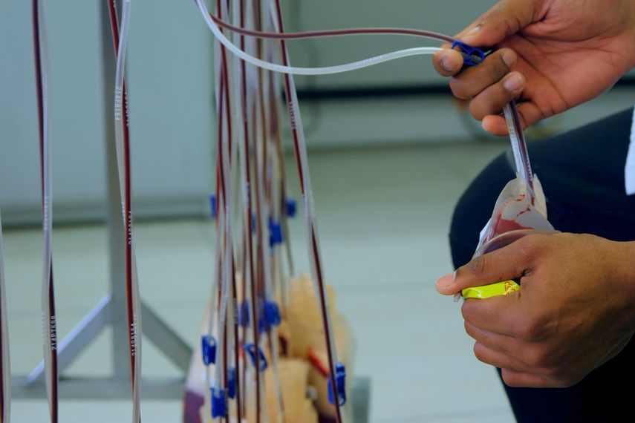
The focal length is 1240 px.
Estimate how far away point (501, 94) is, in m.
0.882
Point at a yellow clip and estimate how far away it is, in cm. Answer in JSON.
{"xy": [491, 290], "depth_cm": 79.6}
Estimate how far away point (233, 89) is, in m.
0.953
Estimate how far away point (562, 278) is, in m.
0.778
